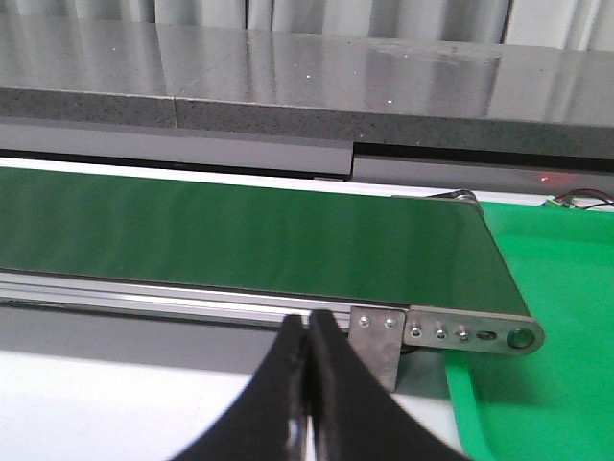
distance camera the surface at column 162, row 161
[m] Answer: approx. 0.630 m
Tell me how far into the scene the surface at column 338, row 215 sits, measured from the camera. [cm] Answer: approx. 38.5 cm
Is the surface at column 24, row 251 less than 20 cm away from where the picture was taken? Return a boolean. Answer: false
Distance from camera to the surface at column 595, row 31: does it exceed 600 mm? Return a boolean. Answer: true
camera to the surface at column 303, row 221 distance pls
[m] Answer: approx. 0.375 m
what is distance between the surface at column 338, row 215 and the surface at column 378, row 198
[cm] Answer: approx. 5.1 cm
